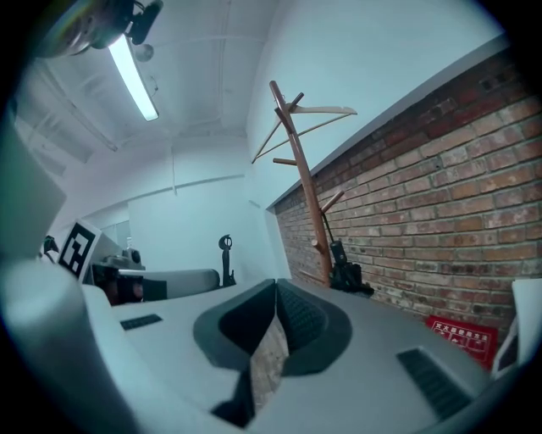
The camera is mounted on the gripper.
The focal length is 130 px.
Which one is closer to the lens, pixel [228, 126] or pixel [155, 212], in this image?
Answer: pixel [155, 212]
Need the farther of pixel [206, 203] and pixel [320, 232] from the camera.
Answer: pixel [206, 203]
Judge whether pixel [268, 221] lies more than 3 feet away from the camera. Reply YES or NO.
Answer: YES
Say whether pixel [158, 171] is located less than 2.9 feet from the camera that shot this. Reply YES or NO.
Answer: NO
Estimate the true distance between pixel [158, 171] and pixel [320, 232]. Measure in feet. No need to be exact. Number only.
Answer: 9
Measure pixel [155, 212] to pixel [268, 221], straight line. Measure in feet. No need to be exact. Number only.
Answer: 7
